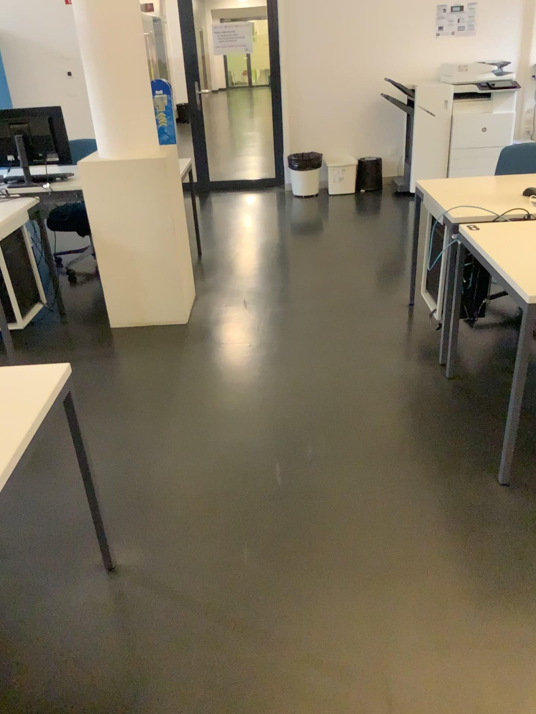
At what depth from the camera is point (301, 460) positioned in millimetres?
2336

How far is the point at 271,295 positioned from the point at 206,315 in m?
0.47

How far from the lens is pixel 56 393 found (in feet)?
5.05

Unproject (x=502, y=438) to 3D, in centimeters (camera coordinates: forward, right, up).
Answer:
(218, 86, -32)

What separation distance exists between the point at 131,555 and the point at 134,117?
2289mm

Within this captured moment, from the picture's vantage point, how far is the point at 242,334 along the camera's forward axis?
3.39 m

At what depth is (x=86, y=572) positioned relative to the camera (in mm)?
1882

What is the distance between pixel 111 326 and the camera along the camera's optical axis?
140 inches

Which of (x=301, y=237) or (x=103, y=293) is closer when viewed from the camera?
(x=103, y=293)

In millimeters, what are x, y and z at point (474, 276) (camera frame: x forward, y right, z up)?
(2766, 963, 339)

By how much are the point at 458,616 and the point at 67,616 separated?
111cm

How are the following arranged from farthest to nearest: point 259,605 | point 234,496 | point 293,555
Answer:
point 234,496 > point 293,555 > point 259,605

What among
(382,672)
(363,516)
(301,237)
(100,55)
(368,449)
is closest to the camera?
(382,672)

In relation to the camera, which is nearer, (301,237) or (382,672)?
(382,672)

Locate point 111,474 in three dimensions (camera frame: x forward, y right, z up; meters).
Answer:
(2.31, -0.60, -0.48)

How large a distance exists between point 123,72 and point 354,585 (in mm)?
2684

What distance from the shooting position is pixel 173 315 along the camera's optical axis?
3570 millimetres

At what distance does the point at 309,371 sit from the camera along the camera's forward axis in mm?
2971

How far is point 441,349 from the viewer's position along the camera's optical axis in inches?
113

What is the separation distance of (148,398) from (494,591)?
1.70 metres

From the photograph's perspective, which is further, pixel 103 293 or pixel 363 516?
pixel 103 293

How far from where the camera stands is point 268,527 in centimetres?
202

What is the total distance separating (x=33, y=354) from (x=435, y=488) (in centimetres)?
226
